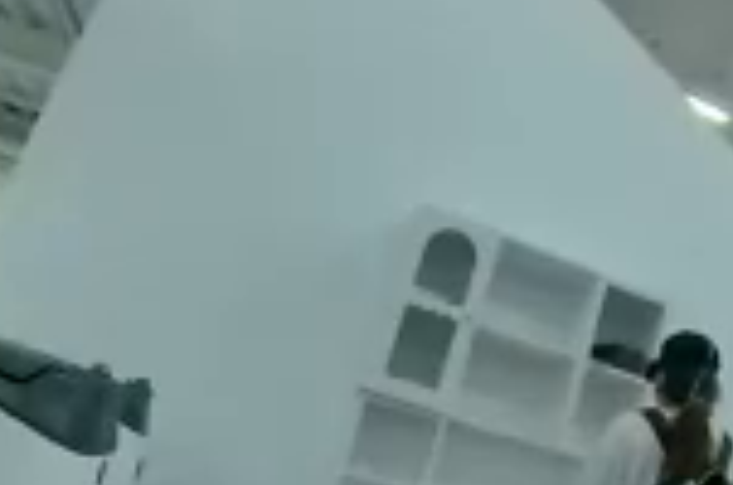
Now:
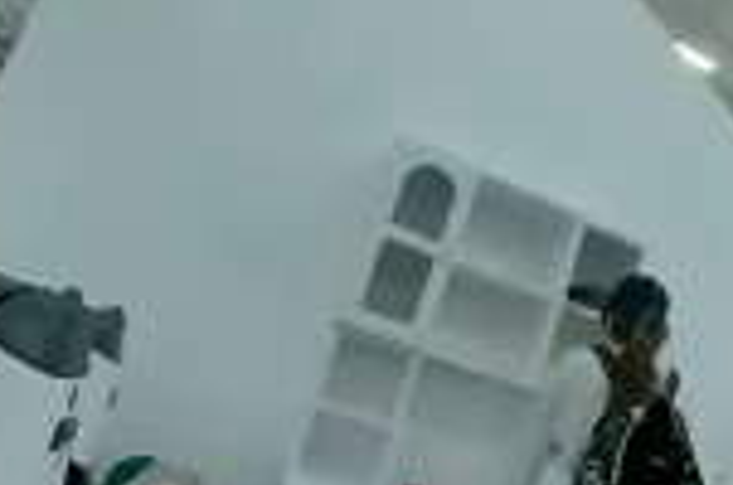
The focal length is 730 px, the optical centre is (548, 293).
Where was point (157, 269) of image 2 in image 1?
[185, 339]
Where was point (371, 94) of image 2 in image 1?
[390, 161]
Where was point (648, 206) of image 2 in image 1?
[667, 261]
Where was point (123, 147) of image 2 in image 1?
[147, 219]
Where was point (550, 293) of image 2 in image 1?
[575, 353]
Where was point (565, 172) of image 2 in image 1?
[585, 231]
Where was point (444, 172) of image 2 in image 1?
[464, 236]
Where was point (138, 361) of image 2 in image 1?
[164, 433]
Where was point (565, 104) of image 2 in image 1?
[583, 164]
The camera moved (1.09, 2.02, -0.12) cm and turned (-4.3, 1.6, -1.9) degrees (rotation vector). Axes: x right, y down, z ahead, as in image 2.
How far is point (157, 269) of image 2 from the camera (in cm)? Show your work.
Match in image 1: (185, 339)
Lens distortion: too large to triangulate
Depth by eye ≈ 214.6 cm
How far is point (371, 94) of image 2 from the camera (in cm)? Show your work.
Match in image 1: (390, 161)
Lens distortion: small
With the camera's turn undone = (390, 161) rotated by (4.3, -1.6, 1.9) degrees = (371, 97)
Disparity in y = 97 - 94 = 3 px, too small to triangulate
Depth by eye ≈ 245.5 cm
